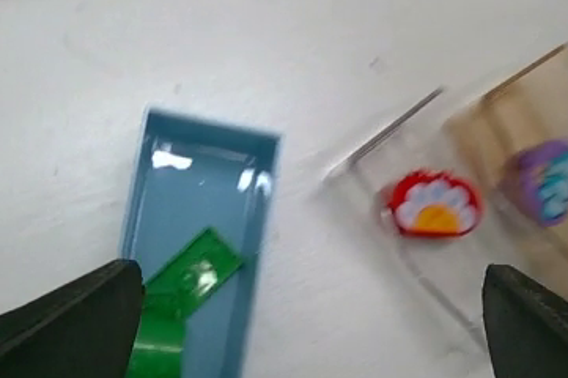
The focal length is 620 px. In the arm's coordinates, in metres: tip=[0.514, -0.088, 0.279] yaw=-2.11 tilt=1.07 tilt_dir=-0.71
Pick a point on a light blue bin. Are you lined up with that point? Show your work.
Light blue bin: pixel (205, 174)
Spot straight below the gripper: (210, 293)
Offset right in the image ~ -0.004 m
Offset up in the image ~ 0.075 m
Image right, in the arm's axes = (cos(yaw), sin(yaw)) = (cos(-2.11), sin(-2.11)) = (-0.513, -0.858)
Image up, in the arm's axes = (-sin(yaw), cos(yaw)) = (0.858, -0.513)
Move = offset right * image right + offset up * image up = -0.004 * (-0.513, -0.858) + 0.075 * (0.858, -0.513) = (0.066, -0.035) m
Target = tip + move = (0.514, -0.088) + (0.066, -0.035) = (0.580, -0.123) m
Distance to move = sqrt(0.066**2 + (-0.035)**2) = 0.075 m
Lined up (within 0.02 m)? 0.075 >= 0.02, so no
